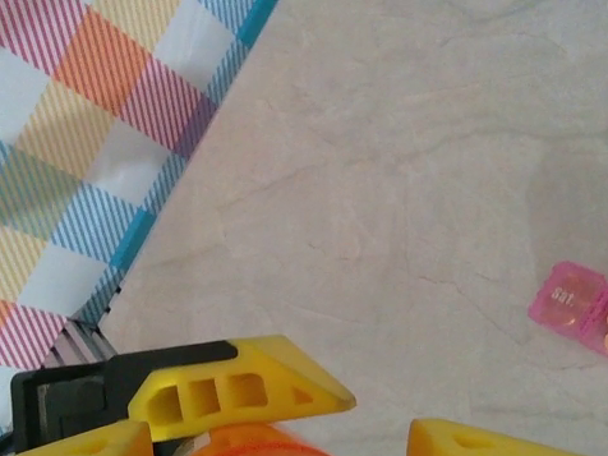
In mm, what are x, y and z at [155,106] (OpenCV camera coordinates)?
(-188, -153, 630)

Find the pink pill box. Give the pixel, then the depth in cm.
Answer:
(577,299), 28.8 cm

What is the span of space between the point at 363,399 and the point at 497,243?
0.473 ft

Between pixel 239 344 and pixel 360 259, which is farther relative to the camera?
pixel 360 259

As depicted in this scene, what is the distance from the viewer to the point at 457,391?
0.33m

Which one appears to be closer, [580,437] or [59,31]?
[580,437]

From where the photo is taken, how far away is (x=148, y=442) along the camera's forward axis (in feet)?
0.28

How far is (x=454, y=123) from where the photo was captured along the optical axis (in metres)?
0.41

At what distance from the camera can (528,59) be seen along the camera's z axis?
15.32 inches

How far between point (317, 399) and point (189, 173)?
492mm

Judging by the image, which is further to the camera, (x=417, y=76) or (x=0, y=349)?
(x=0, y=349)

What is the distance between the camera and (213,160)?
1.896ft

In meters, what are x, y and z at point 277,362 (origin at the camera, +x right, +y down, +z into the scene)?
(-0.008, 0.038, 0.142)

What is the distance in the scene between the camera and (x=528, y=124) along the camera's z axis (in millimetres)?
370

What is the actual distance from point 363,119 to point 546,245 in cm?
20.0

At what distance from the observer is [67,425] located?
5.47 inches

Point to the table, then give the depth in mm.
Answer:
(438, 139), 409 mm

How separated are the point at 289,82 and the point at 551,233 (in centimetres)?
32.0

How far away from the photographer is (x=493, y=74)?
40.2cm
